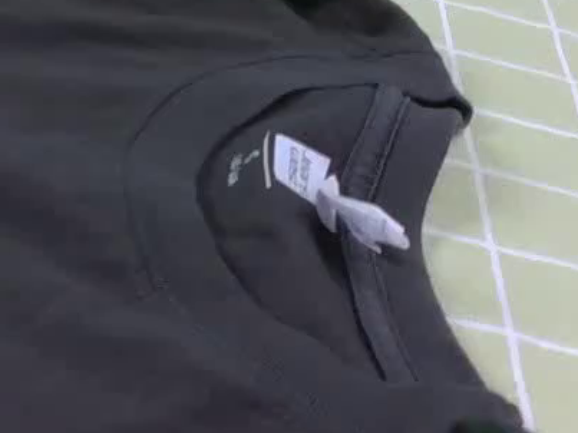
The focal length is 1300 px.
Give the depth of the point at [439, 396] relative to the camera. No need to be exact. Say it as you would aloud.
Thirty-two centimetres.
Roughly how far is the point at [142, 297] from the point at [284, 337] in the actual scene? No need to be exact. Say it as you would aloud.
Four centimetres.
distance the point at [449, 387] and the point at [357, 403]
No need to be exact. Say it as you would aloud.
Three centimetres.
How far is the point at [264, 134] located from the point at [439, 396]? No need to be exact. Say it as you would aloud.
Ten centimetres.
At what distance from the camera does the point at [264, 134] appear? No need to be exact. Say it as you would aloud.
Thirty-seven centimetres.
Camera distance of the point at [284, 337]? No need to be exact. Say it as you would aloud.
Thirty-two centimetres.
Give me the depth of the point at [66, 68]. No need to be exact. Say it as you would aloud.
Thirty-eight centimetres.
